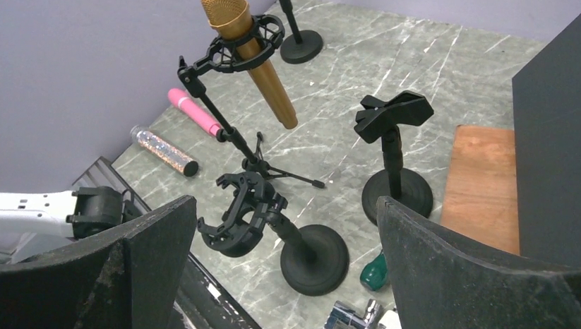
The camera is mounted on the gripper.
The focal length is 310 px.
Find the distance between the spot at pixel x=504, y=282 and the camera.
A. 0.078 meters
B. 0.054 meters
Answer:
B.
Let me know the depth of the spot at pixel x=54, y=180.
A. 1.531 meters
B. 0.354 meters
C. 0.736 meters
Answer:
C.
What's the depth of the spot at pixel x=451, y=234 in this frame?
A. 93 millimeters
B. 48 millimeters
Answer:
A.
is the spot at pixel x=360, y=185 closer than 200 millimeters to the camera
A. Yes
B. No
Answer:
B.
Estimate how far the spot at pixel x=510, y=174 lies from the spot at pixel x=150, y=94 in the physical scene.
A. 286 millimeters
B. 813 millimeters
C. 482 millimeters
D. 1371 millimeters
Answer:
B.
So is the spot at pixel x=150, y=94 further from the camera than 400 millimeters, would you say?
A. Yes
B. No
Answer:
A.
